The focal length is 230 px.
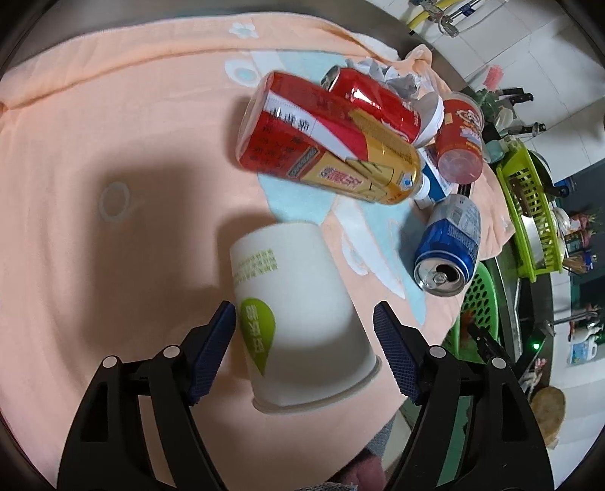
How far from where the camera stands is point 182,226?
131 mm

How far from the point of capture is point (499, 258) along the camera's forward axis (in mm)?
423

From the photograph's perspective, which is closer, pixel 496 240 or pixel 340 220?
pixel 340 220

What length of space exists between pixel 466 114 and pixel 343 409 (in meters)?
0.34

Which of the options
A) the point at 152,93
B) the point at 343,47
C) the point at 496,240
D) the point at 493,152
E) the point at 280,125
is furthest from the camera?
the point at 493,152

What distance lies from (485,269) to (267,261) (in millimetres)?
528

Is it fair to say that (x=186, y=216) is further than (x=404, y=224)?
No

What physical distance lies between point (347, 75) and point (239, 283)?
7.84 inches

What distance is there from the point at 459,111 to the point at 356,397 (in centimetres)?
32.7

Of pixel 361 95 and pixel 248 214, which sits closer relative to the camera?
pixel 248 214

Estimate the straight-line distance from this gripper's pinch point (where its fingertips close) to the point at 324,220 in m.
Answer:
0.08

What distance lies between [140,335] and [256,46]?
319 millimetres

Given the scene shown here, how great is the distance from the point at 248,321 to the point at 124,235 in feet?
0.31

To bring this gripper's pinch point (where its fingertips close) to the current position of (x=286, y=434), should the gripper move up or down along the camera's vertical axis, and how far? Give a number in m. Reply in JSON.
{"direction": "down", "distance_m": 0.097}

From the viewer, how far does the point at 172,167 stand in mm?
136

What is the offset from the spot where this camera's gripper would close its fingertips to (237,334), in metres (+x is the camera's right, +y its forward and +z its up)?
(-0.041, 0.001, -0.021)

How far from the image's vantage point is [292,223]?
0.12m

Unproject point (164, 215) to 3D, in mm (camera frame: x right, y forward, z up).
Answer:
(-88, 127, 18)

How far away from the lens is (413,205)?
254 millimetres

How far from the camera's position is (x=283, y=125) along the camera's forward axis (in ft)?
0.38

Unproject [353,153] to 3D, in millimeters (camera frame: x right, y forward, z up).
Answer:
(31, 140, 59)

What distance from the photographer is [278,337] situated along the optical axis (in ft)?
0.30

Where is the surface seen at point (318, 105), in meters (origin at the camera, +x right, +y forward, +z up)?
(0.009, 0.123, 0.084)

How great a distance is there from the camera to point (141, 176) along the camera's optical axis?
124 millimetres

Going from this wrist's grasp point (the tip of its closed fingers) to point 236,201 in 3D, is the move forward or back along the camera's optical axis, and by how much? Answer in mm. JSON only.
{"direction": "forward", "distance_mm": 22}

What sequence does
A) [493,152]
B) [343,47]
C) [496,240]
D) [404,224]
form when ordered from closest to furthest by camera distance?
1. [404,224]
2. [343,47]
3. [496,240]
4. [493,152]

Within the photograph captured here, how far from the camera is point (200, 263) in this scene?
131 millimetres
